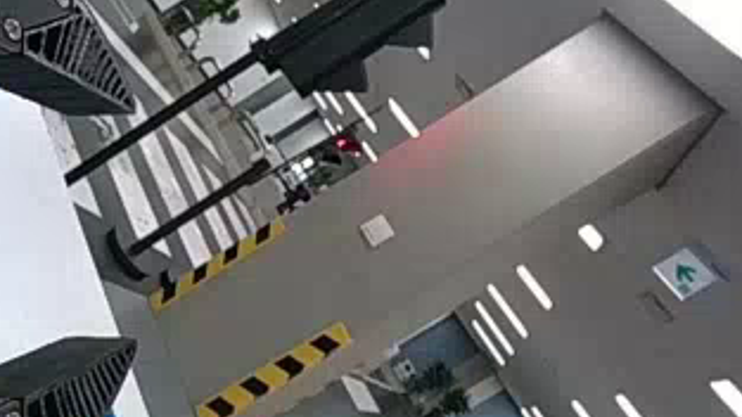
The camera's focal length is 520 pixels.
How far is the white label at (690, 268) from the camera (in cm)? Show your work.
Physical span ≈ 24.5 cm
Endpoints: (670, 289), (701, 258)
Span in the image = √((701 - 670)² + (289 - 258)²) = 44 px
Depth = focal length × physical span / span in the image = 520 × 24.5 / 44 = 289.5 cm
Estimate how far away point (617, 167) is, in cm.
224.4
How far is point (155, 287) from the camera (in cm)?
287.1
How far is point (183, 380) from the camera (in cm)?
244.6
